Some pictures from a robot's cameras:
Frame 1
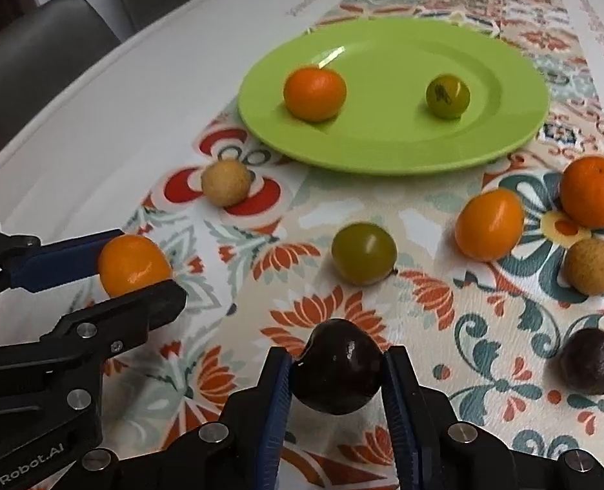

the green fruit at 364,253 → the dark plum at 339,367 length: 7 cm.
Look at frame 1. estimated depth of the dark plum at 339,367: 11 cm.
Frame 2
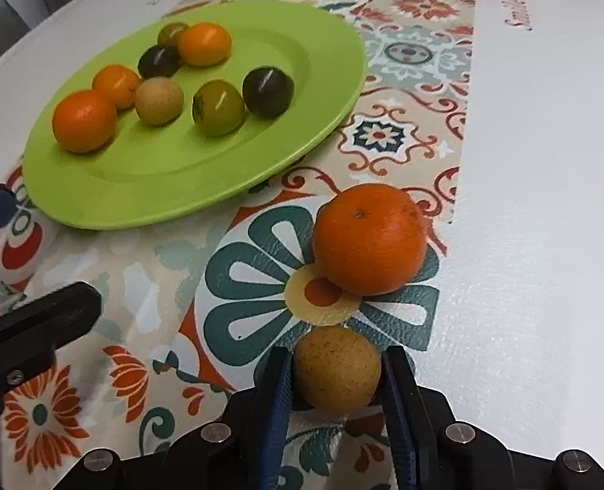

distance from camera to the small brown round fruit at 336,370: 10 cm.
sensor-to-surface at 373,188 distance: 14 cm.
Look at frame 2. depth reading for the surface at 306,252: 16 cm.
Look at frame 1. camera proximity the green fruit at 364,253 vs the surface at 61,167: The green fruit at 364,253.
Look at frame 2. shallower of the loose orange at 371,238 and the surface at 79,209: The loose orange at 371,238.
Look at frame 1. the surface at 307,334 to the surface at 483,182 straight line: 13 cm.
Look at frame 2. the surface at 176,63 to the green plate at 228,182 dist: 14 cm.
